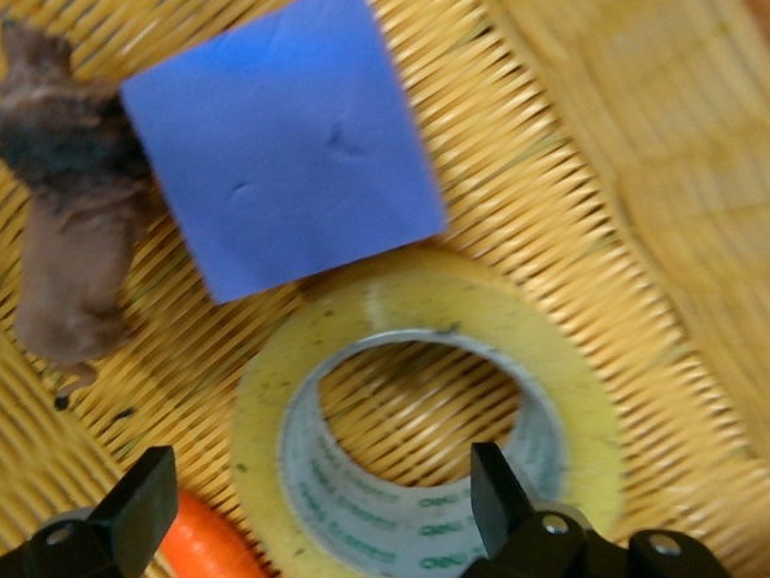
Q: Suppose the tape @ x=459, y=307 is moved to where the purple cube @ x=279, y=136 now sits. Which way does it go in the image, right or left?
A: left
Q: Suppose scene points in front of the lens get negative z values. Which object's z is the maximum of the two, the tape @ x=459, y=307 or the orange carrot @ x=205, y=547?
A: the tape
Q: Which direction should the orange carrot @ x=205, y=547 be pushed, toward the camera or away from the camera, so it ends up the same distance from the lens as the tape @ x=459, y=307?
A: toward the camera
Q: Cutting the print down the middle and keeping only the left piece, would you still have most of the brown toy @ x=65, y=240?
A: yes
Q: To shift the view from the tape @ x=459, y=307 toward the purple cube @ x=279, y=136, should the camera pan left or right?
A: left
Q: If I tell you to grab whichever is farther right in the image, which do you take, the brown toy @ x=65, y=240 or the orange carrot @ x=205, y=547?
A: the orange carrot
